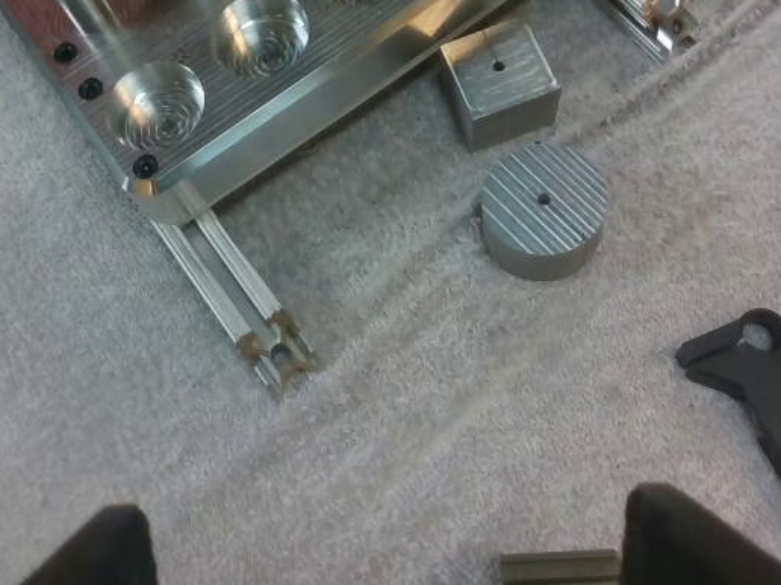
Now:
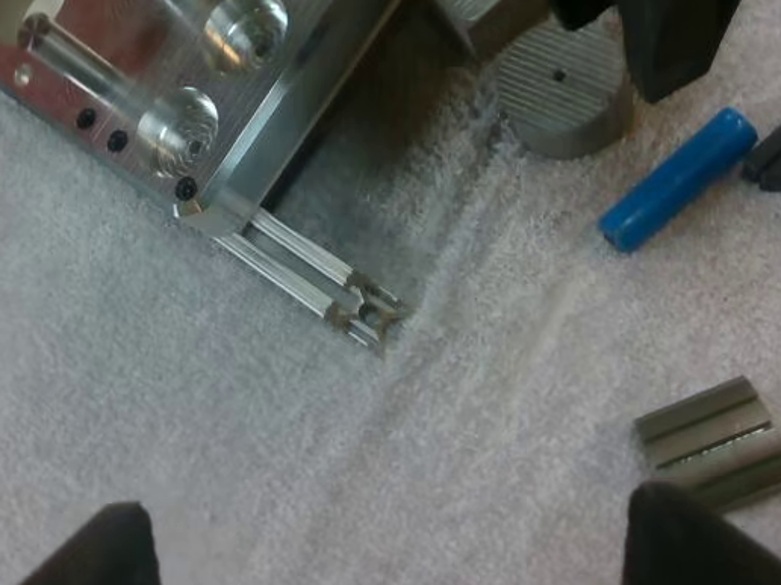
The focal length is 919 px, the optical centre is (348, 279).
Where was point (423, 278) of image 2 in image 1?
[344, 339]
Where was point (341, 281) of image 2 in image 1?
[265, 315]
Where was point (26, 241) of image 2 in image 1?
out of view
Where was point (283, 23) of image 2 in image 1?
[301, 41]
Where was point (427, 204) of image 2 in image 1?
[374, 268]
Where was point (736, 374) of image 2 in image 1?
[605, 542]
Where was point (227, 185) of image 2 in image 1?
[189, 178]
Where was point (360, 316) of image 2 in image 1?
[271, 354]
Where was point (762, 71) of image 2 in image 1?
[723, 266]
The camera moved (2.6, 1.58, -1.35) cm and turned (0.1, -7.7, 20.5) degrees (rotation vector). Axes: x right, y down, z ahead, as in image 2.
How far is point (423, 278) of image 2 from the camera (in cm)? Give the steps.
Same point in image 1: (344, 339)
Lens distortion: small
With the camera's turn undone = (344, 339) rotated by (-0.1, 7.7, -20.5) degrees = (487, 317)
Shift in x = 487 - 423 = 64 px
Pixels from centre = 487 - 348 = 139 px
Depth = (focal length * move right - pixels from centre * move ahead) / shift = (919 * 2.6 - 139 * (-1.35)) / 64 = (2389.4 - (-187.65)) / 64 = 2577.05 / 64 = 40.3 cm
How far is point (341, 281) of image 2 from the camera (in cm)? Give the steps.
Same point in image 1: (265, 315)
Lens distortion: small
With the camera's turn undone = (265, 315) rotated by (-0.1, 7.7, -20.5) degrees = (404, 321)
Shift in x = 404 - 341 = 63 px
Pixels from centre = 404 - 348 = 56 px
Depth = (focal length * move right - pixels from centre * move ahead) / shift = (919 * 2.6 - 56 * (-1.35)) / 63 = (2389.4 - (-75.6)) / 63 = 2465 / 63 = 39.1 cm
